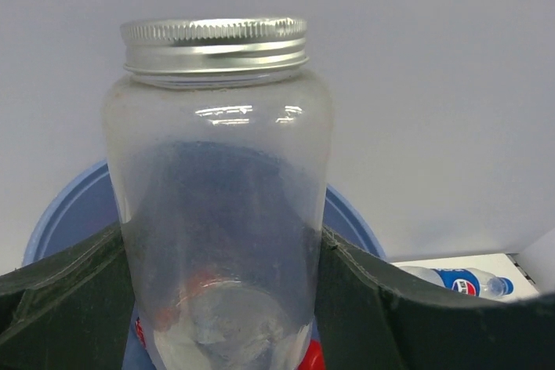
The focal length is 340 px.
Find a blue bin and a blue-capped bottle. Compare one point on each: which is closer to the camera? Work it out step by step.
Blue bin: pixel (82, 209), depth ≈ 25.1 cm
Blue-capped bottle: pixel (472, 281), depth ≈ 54.6 cm
Depths: 25.1 < 54.6
Closer to the camera: blue bin
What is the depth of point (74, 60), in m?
0.249
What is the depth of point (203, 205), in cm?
9.2
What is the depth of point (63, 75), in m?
0.255
